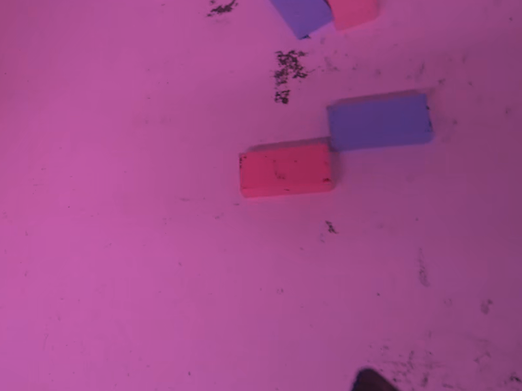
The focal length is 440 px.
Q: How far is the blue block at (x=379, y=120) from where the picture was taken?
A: 12.9in
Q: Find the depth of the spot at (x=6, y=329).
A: 13.0in
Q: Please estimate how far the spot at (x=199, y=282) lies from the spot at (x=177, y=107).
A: 5.5in
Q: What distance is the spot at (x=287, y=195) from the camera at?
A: 13.2in
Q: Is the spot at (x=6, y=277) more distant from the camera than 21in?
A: Nope
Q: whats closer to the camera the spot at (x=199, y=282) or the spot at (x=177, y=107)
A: The spot at (x=199, y=282)
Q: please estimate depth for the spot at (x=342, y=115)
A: 13.1in
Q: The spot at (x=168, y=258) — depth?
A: 13.1in
